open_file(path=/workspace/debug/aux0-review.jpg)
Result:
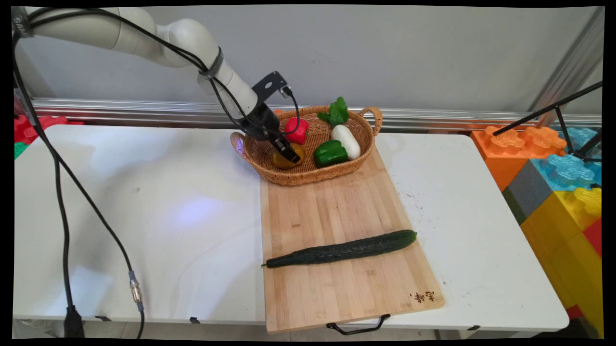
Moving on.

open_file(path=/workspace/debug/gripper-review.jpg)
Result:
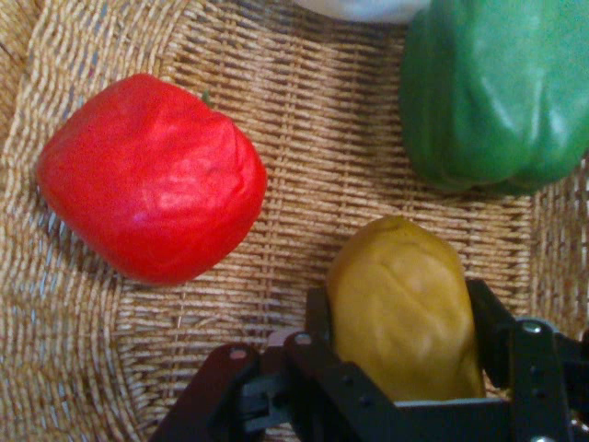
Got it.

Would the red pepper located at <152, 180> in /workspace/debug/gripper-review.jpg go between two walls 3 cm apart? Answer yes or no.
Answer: No.
